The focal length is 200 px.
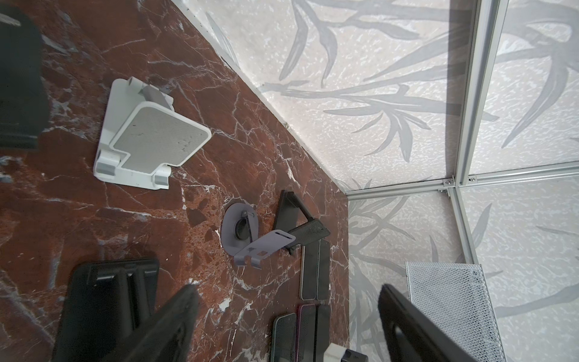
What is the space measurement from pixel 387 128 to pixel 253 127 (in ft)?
1.204

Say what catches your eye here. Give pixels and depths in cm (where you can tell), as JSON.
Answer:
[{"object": "white stand", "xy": [150, 141], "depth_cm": 19.1}, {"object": "black phone stand", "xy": [294, 219]}]

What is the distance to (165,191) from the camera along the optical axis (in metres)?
0.255

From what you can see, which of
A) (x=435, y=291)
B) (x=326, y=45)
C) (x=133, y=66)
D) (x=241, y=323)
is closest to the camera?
(x=133, y=66)

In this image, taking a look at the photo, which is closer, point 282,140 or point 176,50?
point 176,50

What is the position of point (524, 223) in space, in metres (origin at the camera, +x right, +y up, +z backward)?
(0.688, -0.119, -0.590)

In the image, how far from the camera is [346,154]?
0.671m

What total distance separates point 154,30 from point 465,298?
897 millimetres

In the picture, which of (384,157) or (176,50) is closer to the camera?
(176,50)

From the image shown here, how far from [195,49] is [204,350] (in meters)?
0.407

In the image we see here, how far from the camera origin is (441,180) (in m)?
0.725

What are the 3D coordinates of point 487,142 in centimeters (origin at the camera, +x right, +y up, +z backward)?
(54.0, 9.5, -54.9)

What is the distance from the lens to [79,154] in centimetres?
19.5

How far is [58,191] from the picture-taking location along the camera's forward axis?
180 millimetres

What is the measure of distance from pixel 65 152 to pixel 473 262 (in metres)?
0.892

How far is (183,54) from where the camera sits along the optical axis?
0.302 meters

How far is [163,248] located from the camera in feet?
0.801

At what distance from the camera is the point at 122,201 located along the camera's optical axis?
0.713ft
